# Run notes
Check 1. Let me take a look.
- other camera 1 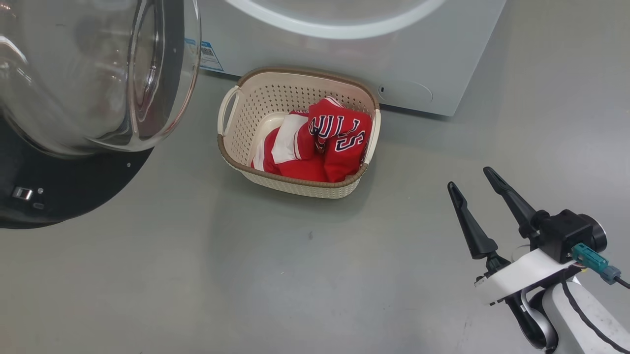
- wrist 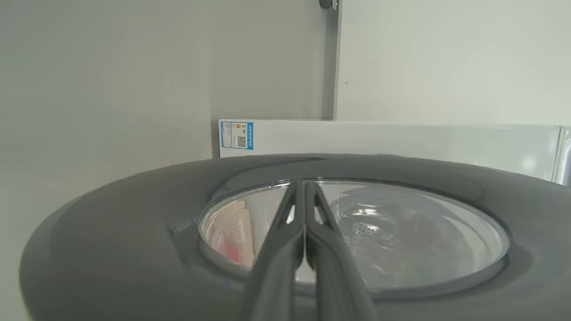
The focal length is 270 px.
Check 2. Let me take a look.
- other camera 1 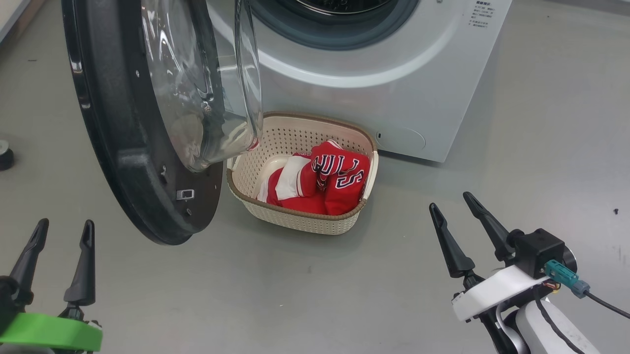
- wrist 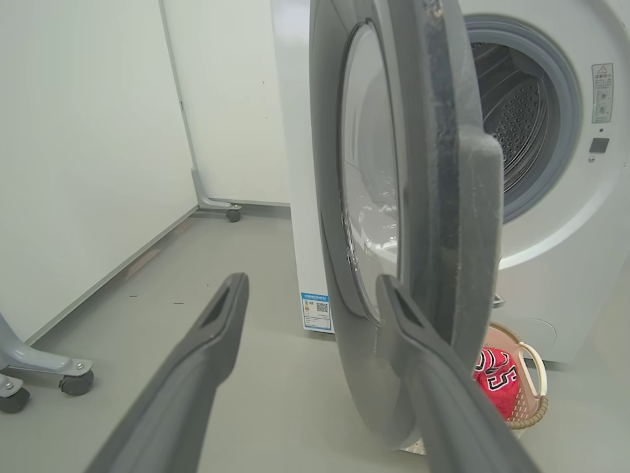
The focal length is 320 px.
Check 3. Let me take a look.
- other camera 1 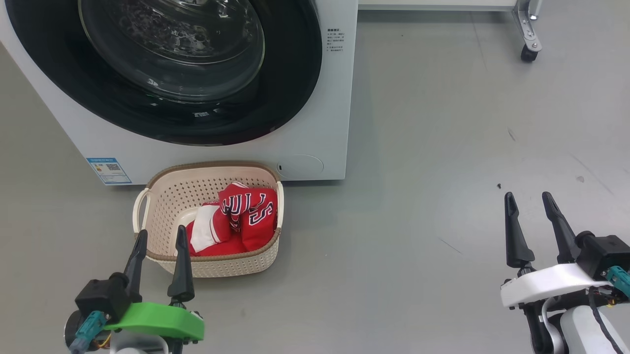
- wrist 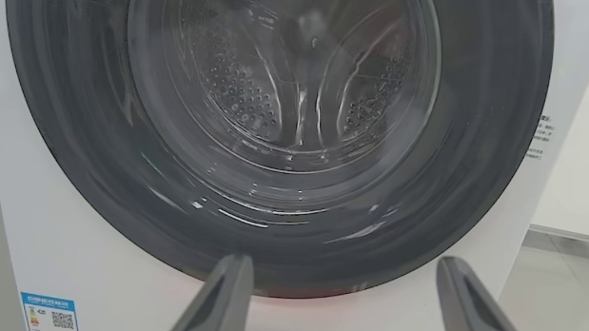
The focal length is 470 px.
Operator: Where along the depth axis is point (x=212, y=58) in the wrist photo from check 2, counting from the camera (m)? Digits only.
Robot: 1.128
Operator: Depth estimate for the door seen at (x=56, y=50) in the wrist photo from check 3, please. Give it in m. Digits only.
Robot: 0.410
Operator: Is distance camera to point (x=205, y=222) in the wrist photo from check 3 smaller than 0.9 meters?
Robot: yep
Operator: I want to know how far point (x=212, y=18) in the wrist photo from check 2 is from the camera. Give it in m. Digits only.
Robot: 1.064
